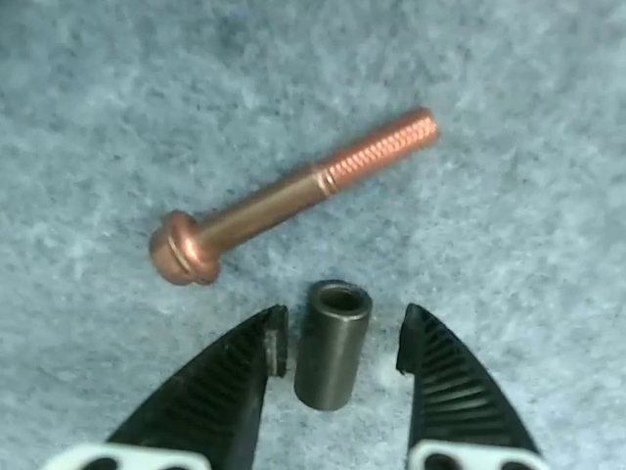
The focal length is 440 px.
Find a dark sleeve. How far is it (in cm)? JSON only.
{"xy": [334, 344], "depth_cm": 11.2}
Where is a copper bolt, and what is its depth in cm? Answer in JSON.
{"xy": [284, 200], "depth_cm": 10.5}
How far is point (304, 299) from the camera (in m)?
0.127
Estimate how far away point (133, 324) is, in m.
0.132
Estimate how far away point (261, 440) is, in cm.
15.3
